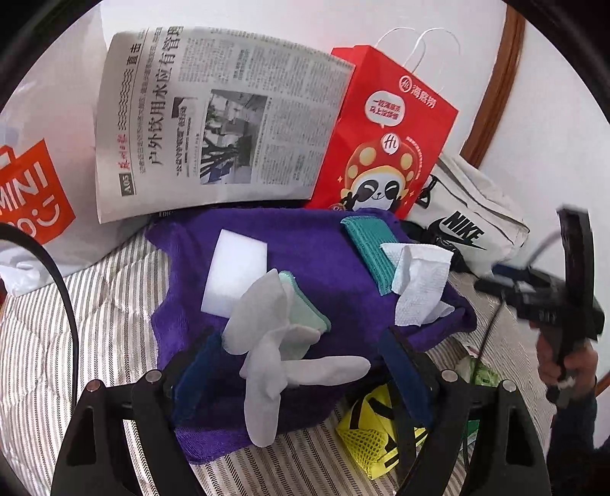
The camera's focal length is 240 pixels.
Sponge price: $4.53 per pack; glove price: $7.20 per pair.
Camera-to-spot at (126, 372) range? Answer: roughly 13.3 centimeters
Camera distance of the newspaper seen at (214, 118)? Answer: roughly 19.0 centimeters
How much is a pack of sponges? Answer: A pack of sponges costs $4.53.
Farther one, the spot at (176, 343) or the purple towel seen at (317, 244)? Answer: the purple towel seen at (317, 244)
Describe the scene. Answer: A purple towel lies on a striped, quilted surface with a white block, a pale glove and several small cloths on it. Behind it are a newspaper and several bags, including a red paper one. Black gripper jaws reach in from the bottom, and a hand holds another black device at the right.
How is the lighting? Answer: Bright and fairly even
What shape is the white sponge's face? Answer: Rectangular
